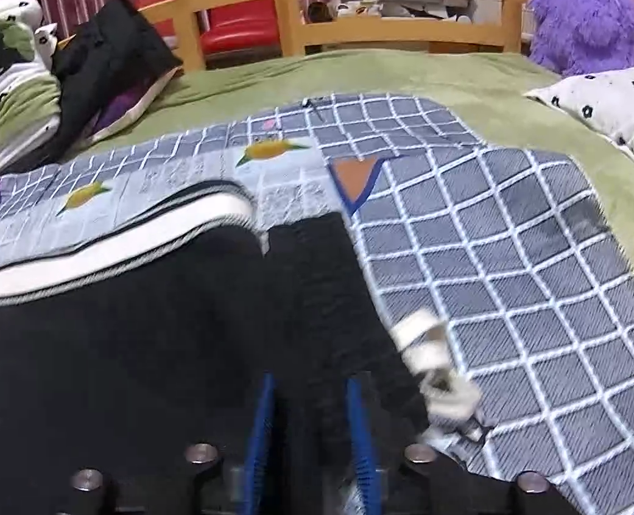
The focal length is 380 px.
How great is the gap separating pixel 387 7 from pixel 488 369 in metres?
1.876

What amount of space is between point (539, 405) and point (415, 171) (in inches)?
9.23

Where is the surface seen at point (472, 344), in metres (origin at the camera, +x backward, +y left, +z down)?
(-0.215, -0.098, 0.053)

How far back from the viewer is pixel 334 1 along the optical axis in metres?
1.519

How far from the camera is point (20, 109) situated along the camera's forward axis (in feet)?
1.720

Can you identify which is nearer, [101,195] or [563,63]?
[101,195]

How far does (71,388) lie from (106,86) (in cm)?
69.0

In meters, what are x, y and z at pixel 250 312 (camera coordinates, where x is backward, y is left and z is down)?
(-0.168, 0.030, 0.025)

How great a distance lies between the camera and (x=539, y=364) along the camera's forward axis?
19.5cm

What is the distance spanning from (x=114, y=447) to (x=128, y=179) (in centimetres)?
37.0

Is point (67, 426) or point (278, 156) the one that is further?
point (278, 156)

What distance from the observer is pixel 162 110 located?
2.392ft

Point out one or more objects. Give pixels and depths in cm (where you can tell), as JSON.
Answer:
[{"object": "grey checked sheet", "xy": [516, 287], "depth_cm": 24.8}, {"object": "white drawstring", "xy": [430, 365]}, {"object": "black jacket", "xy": [113, 49], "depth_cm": 61.4}, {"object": "purple plush toy", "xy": [589, 24]}]

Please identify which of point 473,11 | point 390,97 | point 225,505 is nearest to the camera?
point 225,505

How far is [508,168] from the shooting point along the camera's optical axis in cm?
28.9

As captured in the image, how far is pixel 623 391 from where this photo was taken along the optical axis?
0.531 feet

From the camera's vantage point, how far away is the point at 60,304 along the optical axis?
0.207m

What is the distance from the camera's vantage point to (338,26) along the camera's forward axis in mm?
878
